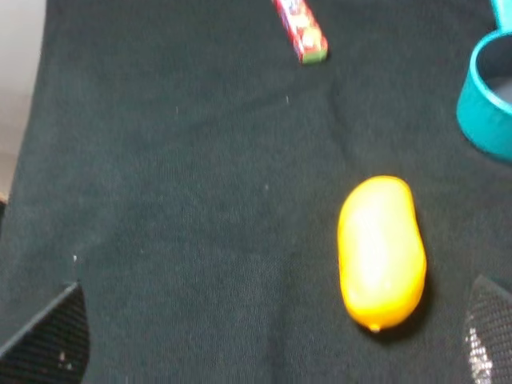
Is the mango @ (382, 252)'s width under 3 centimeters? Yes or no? No.
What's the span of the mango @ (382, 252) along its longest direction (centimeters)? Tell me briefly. The span of the mango @ (382, 252) along its longest direction is 12 centimeters.
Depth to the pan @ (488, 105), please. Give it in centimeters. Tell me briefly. The pan @ (488, 105) sits 39 centimeters from the camera.
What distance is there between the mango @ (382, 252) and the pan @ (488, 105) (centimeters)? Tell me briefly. Between the mango @ (382, 252) and the pan @ (488, 105), the distance is 16 centimeters.
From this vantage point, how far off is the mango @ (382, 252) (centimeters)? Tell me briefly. The z-distance from the camera to the mango @ (382, 252) is 33 centimeters.
